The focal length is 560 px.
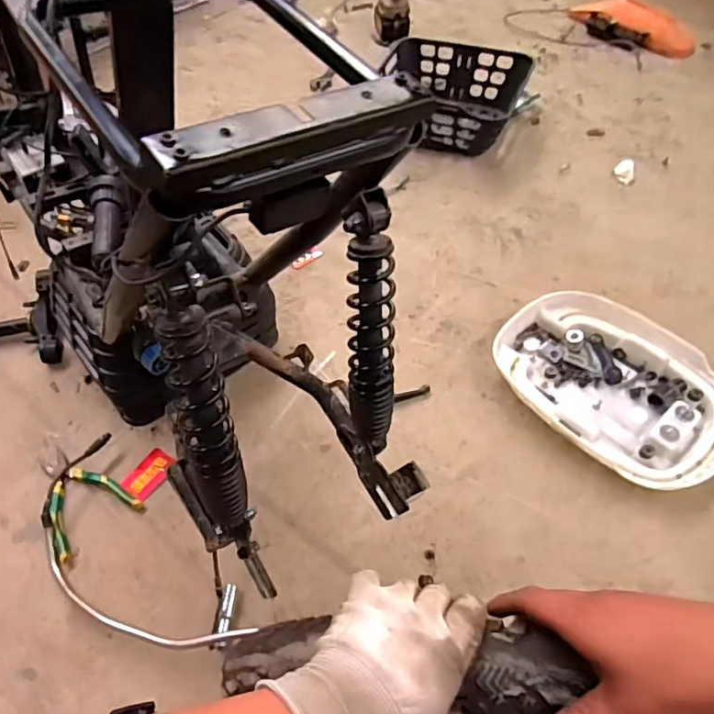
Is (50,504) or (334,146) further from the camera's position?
(50,504)

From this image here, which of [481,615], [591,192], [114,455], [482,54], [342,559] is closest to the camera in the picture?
[481,615]

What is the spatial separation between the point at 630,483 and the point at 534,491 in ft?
0.48

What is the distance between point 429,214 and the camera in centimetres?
129.7

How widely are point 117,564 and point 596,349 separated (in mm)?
889

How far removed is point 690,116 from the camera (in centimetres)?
157.0

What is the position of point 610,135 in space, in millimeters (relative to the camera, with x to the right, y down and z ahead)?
(614, -537, 1530)

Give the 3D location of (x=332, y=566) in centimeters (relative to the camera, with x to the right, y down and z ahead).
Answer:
(-3.6, 30.4, 77.9)

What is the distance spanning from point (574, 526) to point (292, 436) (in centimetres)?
45.3

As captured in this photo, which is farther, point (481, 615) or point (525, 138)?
point (525, 138)

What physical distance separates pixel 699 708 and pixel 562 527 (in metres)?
0.59

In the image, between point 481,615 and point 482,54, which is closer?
point 481,615

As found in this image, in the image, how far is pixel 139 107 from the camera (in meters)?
0.54

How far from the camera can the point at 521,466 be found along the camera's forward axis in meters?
0.92

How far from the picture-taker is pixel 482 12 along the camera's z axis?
1935mm

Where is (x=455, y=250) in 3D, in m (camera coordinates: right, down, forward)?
(0.199, -0.217, 1.229)

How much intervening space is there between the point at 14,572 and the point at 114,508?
172 mm

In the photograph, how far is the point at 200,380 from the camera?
45.0 centimetres

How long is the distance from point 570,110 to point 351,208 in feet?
4.23

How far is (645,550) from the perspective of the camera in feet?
2.75

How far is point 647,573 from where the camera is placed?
2.673 ft

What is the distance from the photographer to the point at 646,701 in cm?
30.4

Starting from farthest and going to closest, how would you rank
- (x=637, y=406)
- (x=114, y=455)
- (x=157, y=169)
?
1. (x=637, y=406)
2. (x=114, y=455)
3. (x=157, y=169)
